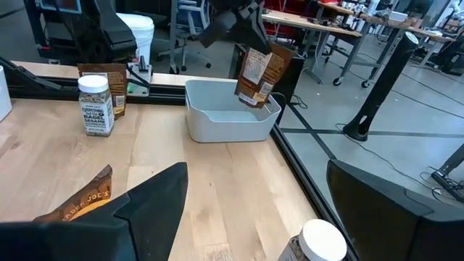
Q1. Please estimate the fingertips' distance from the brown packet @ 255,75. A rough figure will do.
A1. about 36 centimetres

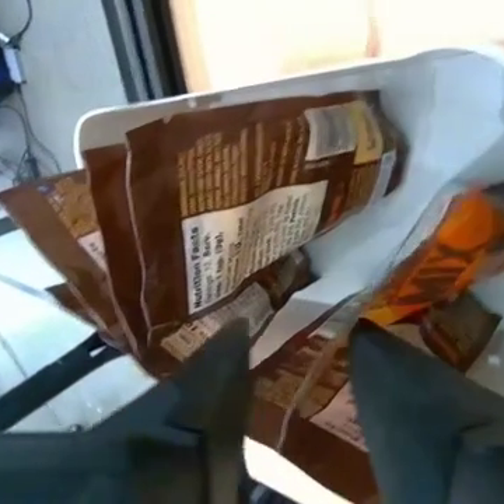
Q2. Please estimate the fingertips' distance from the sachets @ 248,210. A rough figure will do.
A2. about 6 centimetres

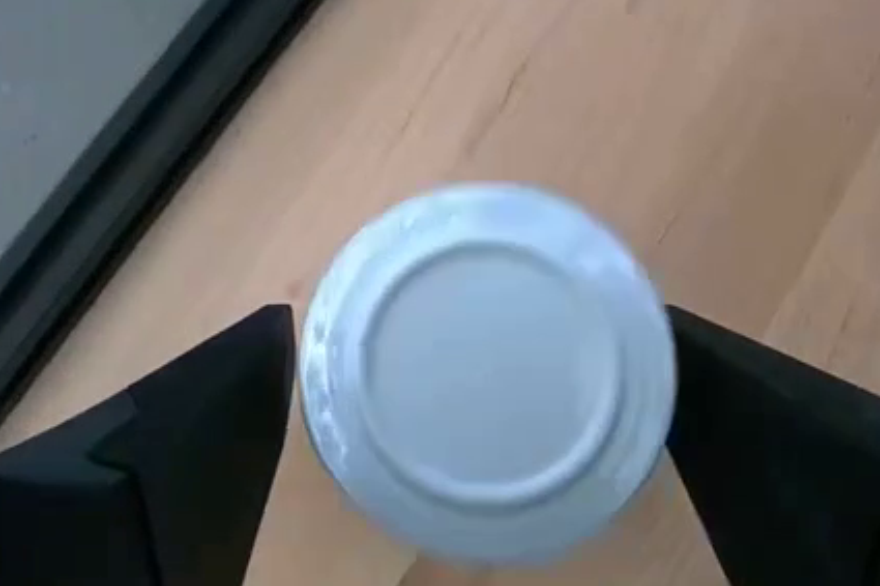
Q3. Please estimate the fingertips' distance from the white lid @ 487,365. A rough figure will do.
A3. about 3 centimetres

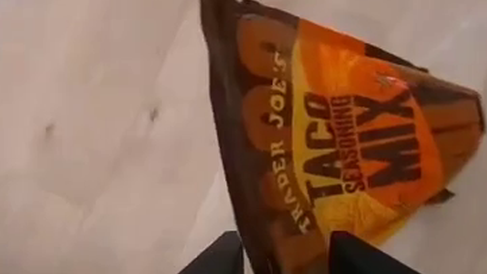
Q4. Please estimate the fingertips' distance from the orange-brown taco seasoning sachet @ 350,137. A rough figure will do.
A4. about 4 centimetres

